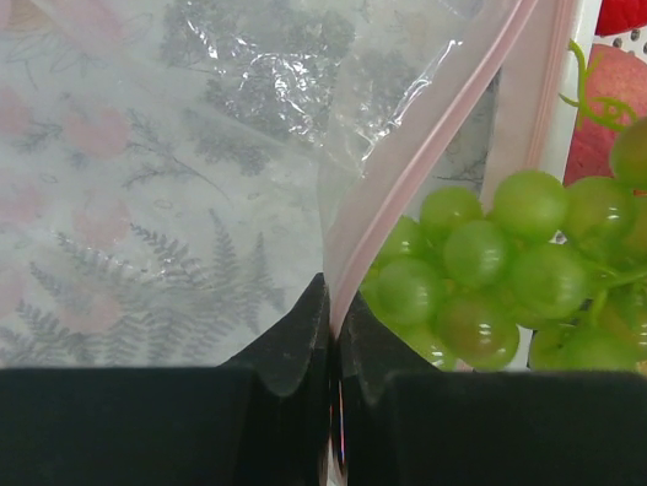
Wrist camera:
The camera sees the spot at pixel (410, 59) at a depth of 0.24 meters.
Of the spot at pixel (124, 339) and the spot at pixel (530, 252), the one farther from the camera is the spot at pixel (124, 339).
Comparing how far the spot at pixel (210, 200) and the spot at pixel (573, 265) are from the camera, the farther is the spot at pixel (210, 200).
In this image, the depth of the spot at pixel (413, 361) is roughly 0.08 meters.
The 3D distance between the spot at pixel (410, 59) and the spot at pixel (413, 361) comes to 0.20 meters.
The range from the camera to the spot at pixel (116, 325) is 0.25 meters.
